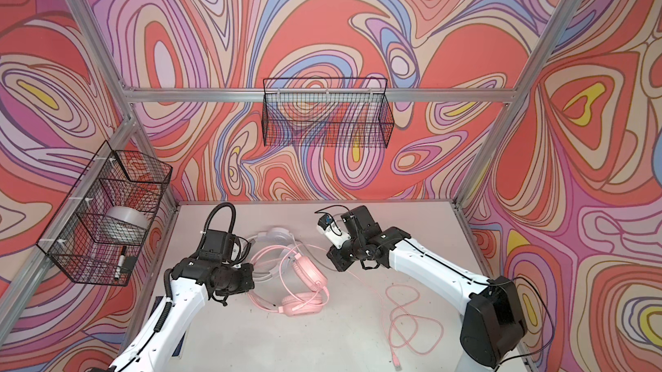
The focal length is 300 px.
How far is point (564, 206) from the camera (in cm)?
77.0
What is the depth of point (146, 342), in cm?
44.1
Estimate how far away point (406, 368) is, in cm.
82.6
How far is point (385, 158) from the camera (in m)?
1.14
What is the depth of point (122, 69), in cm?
87.7
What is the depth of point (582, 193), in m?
0.72
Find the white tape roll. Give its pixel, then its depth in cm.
(118, 223), 70.9 cm
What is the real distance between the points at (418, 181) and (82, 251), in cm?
115.1
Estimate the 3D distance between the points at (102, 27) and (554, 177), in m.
1.27
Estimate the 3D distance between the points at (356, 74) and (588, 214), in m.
0.70
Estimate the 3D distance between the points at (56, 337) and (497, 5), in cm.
135.5
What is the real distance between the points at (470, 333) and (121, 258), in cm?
77.6
